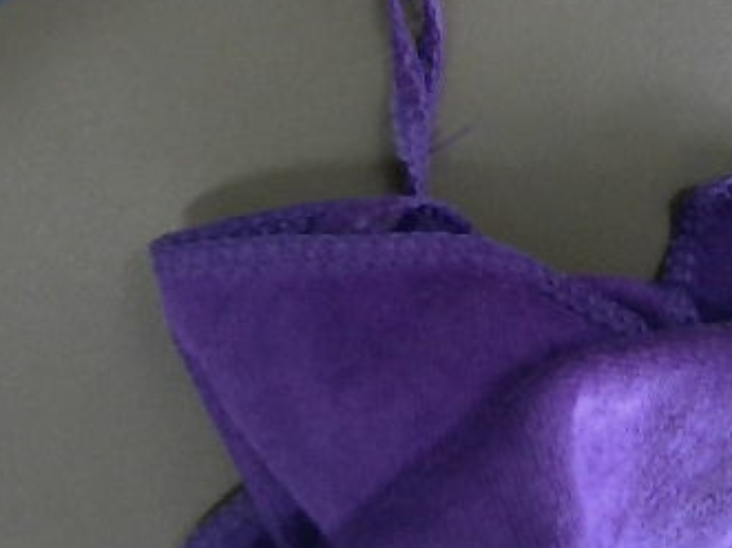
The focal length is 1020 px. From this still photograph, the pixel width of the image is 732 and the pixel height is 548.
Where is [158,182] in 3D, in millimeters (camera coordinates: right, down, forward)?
(-39, -18, 201)

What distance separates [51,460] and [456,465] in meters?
0.095

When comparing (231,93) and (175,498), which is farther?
(175,498)

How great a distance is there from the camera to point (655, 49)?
0.191 meters

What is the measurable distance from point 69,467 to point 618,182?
0.127 m

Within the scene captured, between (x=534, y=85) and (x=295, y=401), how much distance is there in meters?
0.074

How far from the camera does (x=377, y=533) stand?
0.169 m

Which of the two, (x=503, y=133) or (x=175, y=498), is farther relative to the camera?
(x=175, y=498)

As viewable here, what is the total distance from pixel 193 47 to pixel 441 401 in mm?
79

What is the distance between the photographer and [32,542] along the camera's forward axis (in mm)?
229

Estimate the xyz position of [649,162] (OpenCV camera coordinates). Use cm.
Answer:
(5.7, -2.2, 19.9)

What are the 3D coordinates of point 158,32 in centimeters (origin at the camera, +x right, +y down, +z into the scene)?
(-3.8, -4.5, 19.1)

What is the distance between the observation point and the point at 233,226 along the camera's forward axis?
0.199 m

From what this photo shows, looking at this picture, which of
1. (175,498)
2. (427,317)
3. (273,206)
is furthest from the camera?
(175,498)

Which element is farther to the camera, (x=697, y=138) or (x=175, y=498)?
(x=175, y=498)

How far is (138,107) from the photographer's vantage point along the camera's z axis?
0.643 ft

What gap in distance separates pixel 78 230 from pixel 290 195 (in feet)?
0.134

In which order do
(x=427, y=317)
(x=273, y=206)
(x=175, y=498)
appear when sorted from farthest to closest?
(x=175, y=498) > (x=273, y=206) > (x=427, y=317)

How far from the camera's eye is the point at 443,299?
0.182m

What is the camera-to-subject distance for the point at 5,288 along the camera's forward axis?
0.684 feet

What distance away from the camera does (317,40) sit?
191 millimetres

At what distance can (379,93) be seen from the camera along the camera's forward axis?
0.639 feet
